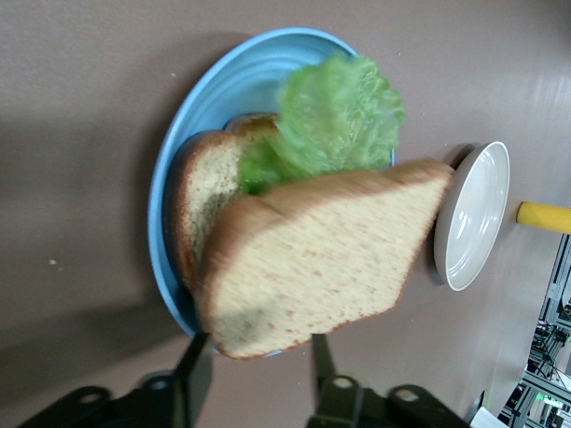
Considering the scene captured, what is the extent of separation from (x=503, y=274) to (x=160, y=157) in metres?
0.815

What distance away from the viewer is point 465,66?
0.400m

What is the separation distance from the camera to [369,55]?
0.279 metres

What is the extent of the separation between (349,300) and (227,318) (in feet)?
0.268

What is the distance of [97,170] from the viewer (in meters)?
0.162

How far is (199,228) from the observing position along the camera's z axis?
17.6cm

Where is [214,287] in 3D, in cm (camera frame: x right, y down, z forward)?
(-3.3, 3.4, 16.6)

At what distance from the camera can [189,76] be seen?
0.598ft

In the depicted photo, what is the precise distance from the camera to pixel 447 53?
1.193 feet

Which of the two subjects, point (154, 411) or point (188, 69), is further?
point (188, 69)

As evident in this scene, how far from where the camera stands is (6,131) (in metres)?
0.136

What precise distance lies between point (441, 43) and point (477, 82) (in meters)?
0.113

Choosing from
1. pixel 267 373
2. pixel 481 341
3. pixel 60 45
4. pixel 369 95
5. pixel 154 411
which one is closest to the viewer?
pixel 154 411

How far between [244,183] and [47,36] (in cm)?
10.1

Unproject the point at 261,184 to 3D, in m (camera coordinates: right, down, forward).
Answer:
(-0.012, -0.015, 0.187)

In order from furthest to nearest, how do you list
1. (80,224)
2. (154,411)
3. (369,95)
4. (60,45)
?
1. (369,95)
2. (80,224)
3. (60,45)
4. (154,411)

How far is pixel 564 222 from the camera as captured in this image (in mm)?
678

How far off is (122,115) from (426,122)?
0.992ft

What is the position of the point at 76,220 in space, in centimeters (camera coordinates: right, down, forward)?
(-9.3, 0.3, 16.1)

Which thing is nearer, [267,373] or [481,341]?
[267,373]

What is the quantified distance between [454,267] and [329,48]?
1.293 ft

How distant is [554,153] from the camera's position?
2.752ft

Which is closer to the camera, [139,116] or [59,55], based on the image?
[59,55]
